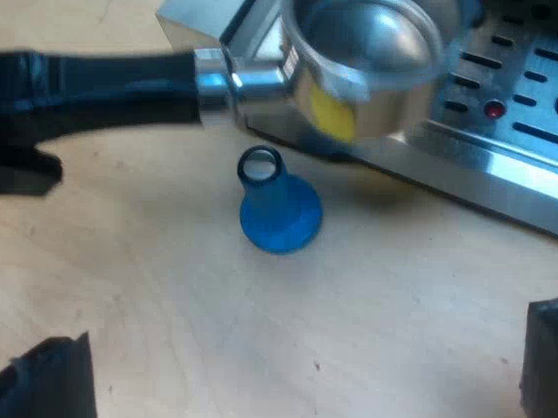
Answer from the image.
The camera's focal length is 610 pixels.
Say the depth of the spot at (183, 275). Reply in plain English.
The spot at (183, 275) has a depth from the camera of 0.377 m.
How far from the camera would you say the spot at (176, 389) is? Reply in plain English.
The spot at (176, 389) appears at a camera distance of 0.348 m.
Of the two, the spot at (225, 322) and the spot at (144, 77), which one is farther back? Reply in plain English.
Between the spot at (225, 322) and the spot at (144, 77), the object deeper in the scene is the spot at (225, 322).
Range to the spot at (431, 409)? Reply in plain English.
Looking through the camera, the spot at (431, 409) is about 0.318 m away.
